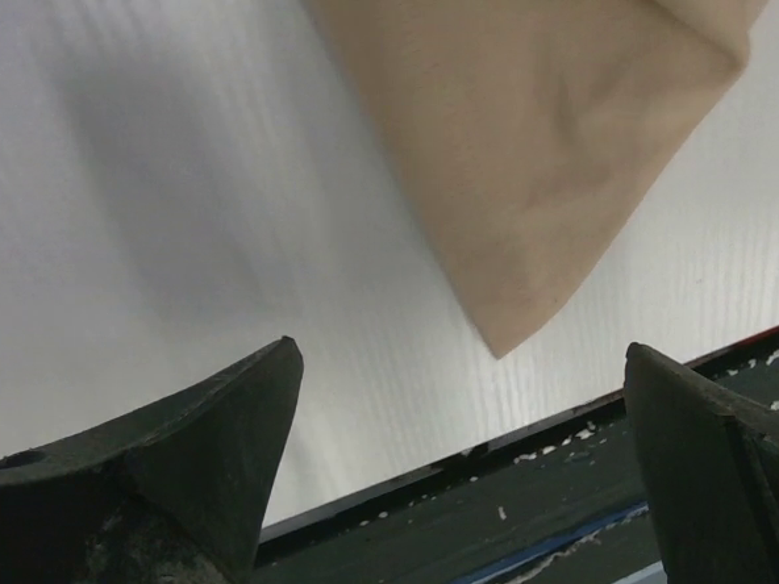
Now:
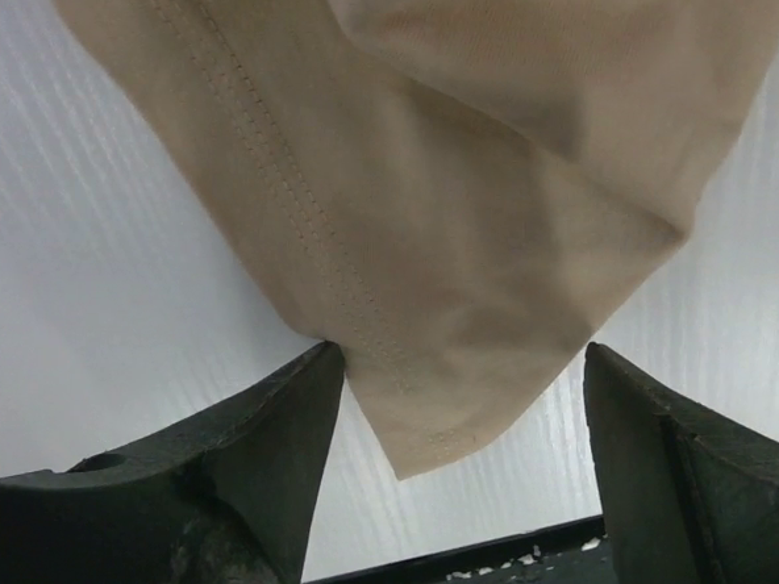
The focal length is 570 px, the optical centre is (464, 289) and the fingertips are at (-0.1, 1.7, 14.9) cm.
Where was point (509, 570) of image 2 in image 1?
[569, 446]
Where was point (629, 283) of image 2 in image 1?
[687, 123]
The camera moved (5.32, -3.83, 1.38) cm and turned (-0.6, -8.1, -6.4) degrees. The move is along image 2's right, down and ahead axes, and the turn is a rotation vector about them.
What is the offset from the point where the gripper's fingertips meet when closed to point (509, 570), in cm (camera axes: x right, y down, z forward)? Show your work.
Same point in image 1: (569, 446)
Lens distortion: small
With the camera's turn undone = (569, 446) rotated by (0.6, 8.1, 6.4) degrees = (636, 461)
Shift in x = 636 - 509 = 127 px
Pixels from centre = 636 - 464 = 172 px
Depth = (focal length * move right - pixels from centre * move ahead) / shift = (570 * 5.32 - 172 * 1.38) / 127 = (3032.4 - 237.36) / 127 = 2795.04 / 127 = 22.0 cm
Right of the camera = (x - centre x) * depth / focal length = (509 - 464) * 22.0 / 570 = 1.7 cm
Down from the camera = (y - centre y) * depth / focal length = (570 - 289) * 22.0 / 570 = 10.8 cm
Offset = (right, down, depth) - fingertips = (1.7, 10.8, 22.0) - (-0.1, 1.7, 14.9) = (1.8, 9.1, 7.1) cm
Between the fingers? no
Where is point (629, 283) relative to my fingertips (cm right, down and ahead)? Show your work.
Same point in image 1: (687, 123)
Lens distortion: small
With the camera's turn undone = (687, 123) rotated by (0.6, 8.1, 6.4) degrees = (806, 137)
Shift in x = 806 - 629 = 177 px
Pixels from centre = 806 - 464 = 342 px
Depth = (focal length * move right - pixels from centre * move ahead) / shift = (570 * 5.32 - 342 * 1.38) / 177 = (3032.4 - 471.96) / 177 = 2560.44 / 177 = 14.5 cm
Right of the camera = (x - centre x) * depth / focal length = (629 - 464) * 14.5 / 570 = 4.2 cm
Down from the camera = (y - centre y) * depth / focal length = (283 - 289) * 14.5 / 570 = -0.2 cm
Offset = (right, down, depth) - fingertips = (4.2, -0.2, 14.5) - (-0.1, 1.7, 14.9) = (4.3, -1.9, -0.4) cm
Between the fingers? maybe
